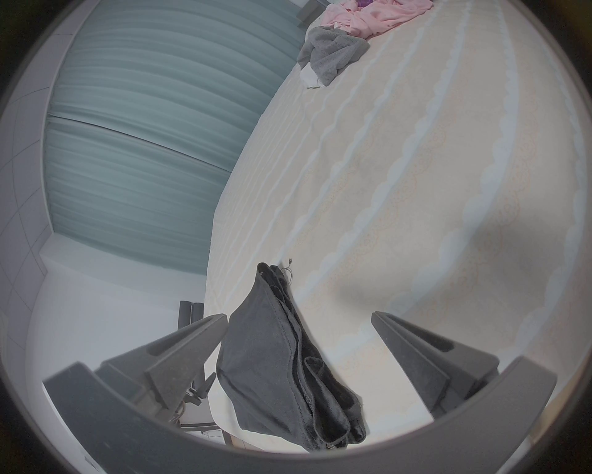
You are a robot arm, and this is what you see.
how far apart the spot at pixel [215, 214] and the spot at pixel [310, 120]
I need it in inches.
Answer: Around 47.1 in, point to point.
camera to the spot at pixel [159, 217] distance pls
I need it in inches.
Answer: 56.4 in.
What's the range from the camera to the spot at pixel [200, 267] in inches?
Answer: Roughly 82.9 in from the viewpoint.
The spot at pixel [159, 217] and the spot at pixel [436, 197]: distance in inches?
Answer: I get 82.9 in.
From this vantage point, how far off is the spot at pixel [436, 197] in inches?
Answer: The camera is 3.7 in from the spot at pixel [436, 197].
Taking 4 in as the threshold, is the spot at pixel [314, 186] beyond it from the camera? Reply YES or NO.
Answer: YES
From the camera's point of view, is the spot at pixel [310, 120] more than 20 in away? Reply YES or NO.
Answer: NO
